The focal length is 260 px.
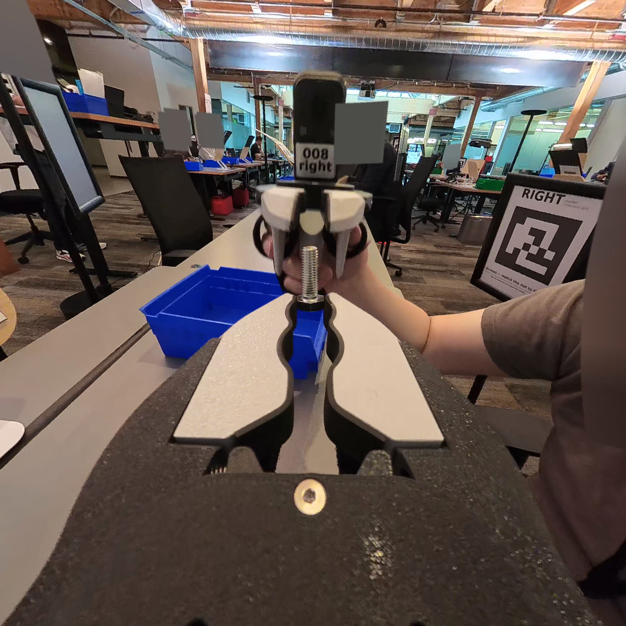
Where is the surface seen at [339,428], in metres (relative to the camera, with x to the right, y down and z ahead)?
(0.007, 0.031, 0.072)

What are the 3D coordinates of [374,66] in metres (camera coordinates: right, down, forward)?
(1.114, -4.488, 4.785)

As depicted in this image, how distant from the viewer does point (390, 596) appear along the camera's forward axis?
3.9cm

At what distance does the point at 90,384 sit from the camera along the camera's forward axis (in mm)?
417

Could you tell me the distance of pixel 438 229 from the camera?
14.821 ft

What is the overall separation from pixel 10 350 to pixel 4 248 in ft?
4.44

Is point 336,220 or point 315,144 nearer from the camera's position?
point 336,220

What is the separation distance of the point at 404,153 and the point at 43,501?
80.98 inches

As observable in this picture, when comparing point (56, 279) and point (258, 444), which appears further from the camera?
point (56, 279)

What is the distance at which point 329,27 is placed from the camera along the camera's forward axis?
4272mm

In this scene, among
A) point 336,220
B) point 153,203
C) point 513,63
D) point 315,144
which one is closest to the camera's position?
point 336,220

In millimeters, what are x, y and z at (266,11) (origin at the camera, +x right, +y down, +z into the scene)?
(-775, -4992, 4349)

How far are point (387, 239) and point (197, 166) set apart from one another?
126.35 inches

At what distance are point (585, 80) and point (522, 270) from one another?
7372 millimetres

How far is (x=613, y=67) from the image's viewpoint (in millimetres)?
4619

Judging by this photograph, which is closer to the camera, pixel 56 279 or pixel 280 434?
pixel 280 434

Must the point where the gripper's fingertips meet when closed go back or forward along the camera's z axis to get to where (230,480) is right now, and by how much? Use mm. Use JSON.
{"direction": "back", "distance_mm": 93}

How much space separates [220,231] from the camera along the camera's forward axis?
12.118 feet

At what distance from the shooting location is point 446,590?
3.9 centimetres

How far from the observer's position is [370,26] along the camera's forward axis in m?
4.25

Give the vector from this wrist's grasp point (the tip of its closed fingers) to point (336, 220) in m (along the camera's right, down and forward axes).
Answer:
(0.014, -0.043, 0.001)

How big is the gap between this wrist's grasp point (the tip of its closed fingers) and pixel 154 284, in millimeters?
722

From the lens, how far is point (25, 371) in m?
0.43

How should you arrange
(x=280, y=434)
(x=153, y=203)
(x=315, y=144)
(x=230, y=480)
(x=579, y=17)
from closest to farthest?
(x=230, y=480)
(x=280, y=434)
(x=315, y=144)
(x=153, y=203)
(x=579, y=17)

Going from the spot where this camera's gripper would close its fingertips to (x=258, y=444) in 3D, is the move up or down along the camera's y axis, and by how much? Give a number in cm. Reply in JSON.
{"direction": "down", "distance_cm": 4.2}

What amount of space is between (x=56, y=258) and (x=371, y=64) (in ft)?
18.99

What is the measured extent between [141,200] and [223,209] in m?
3.67
